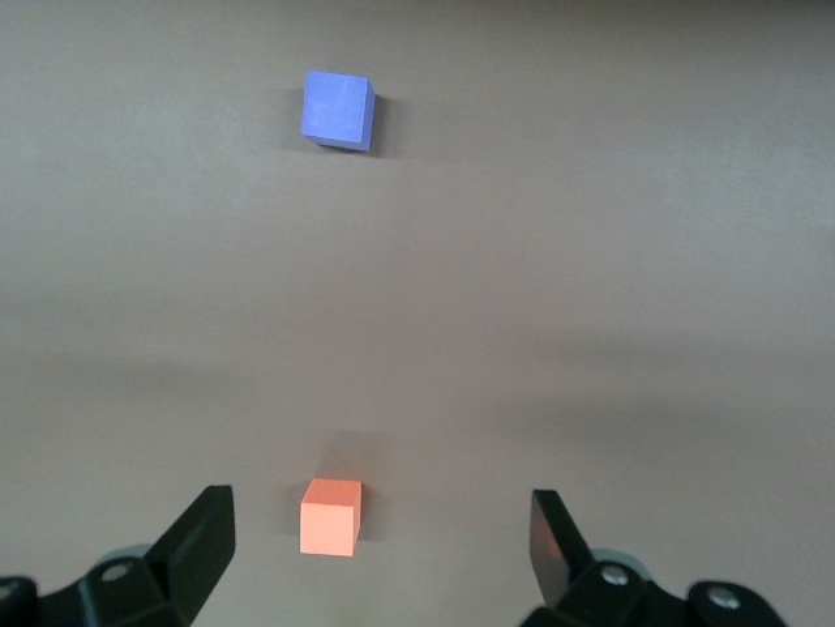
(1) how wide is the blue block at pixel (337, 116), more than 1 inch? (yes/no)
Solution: yes
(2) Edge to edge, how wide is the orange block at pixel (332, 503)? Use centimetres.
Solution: Maybe 6.7 centimetres.
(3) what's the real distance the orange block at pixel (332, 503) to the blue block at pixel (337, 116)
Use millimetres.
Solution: Just about 416 millimetres.
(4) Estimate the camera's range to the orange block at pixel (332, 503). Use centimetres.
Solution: Roughly 57.5 centimetres.
